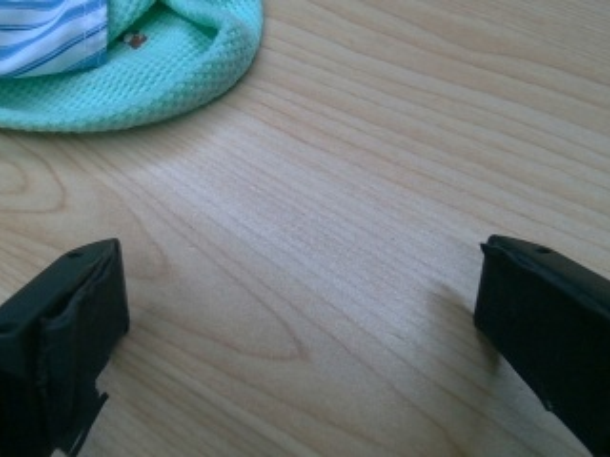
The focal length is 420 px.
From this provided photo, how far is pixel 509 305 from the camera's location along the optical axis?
0.082 m

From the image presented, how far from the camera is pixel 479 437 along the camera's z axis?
0.094 m

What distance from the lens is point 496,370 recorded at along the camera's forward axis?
0.101 meters

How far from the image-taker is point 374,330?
0.102m

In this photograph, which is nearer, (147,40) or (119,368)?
(119,368)

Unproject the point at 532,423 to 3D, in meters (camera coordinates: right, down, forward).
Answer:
(0.050, 0.043, 0.096)

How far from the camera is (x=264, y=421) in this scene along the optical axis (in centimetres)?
9.0

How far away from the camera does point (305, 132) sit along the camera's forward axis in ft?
0.421

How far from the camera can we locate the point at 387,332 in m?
0.102

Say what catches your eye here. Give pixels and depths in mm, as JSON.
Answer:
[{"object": "green cloth", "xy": [178, 77], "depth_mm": 119}]

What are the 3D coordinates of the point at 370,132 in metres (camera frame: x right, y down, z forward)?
(0.020, -0.030, 0.131)

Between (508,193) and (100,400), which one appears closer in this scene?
(100,400)

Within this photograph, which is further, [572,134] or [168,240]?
[572,134]

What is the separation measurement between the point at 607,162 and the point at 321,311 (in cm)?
10.0

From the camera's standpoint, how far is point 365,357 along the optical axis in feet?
0.325

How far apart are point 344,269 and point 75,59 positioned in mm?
105

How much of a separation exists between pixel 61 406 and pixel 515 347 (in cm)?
8.0

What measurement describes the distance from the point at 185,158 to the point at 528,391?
106 mm
